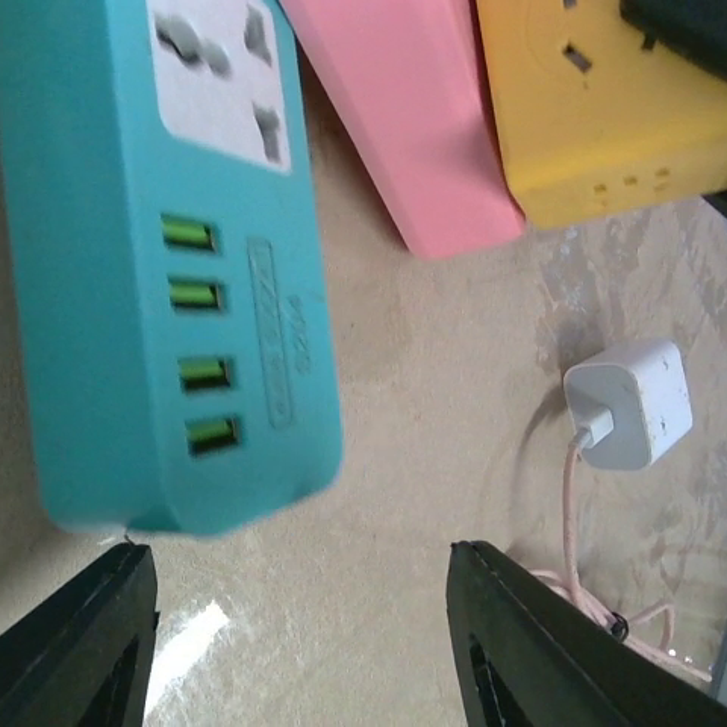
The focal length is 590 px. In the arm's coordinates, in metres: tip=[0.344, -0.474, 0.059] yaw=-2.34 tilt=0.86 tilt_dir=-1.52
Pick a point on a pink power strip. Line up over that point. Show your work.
Pink power strip: at (397, 61)
Where the gripper would land: (183, 544)
Error right in the image ≈ 0.024 m
Error up in the image ≈ 0.099 m
Image right, in the arm's axes = (cos(yaw), sin(yaw)) = (cos(-2.34), sin(-2.34)) = (-0.696, -0.718)
Image up, in the arm's axes = (-sin(yaw), cos(yaw)) = (0.718, -0.696)
Move = error right × image right + error up × image up = 0.024 × (-0.696, -0.718) + 0.099 × (0.718, -0.696) = (0.054, -0.086) m
Goal = tip + move = (0.344, -0.474) + (0.054, -0.086) = (0.398, -0.560) m
Distance to move = √(0.054² + (-0.086)²) = 0.102 m
Lined up to begin with (within 0.02 m)? 0.102 ≥ 0.02, so no
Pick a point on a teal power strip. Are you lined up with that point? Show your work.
Teal power strip: at (180, 382)
Where the gripper would land: (183, 544)
Error right in the image ≈ -0.024 m
Error up in the image ≈ 0.030 m
Image right, in the arm's axes = (cos(yaw), sin(yaw)) = (cos(-2.34), sin(-2.34)) = (-0.696, -0.718)
Image up, in the arm's axes = (-sin(yaw), cos(yaw)) = (0.718, -0.696)
Move = error right × image right + error up × image up = -0.024 × (-0.696, -0.718) + 0.030 × (0.718, -0.696) = (0.038, -0.004) m
Goal = tip + move = (0.344, -0.474) + (0.038, -0.004) = (0.382, -0.478) m
Distance to move = √(0.038² + (-0.004)²) = 0.038 m
Lined up (within 0.02 m)? 0.038 ≥ 0.02, so no
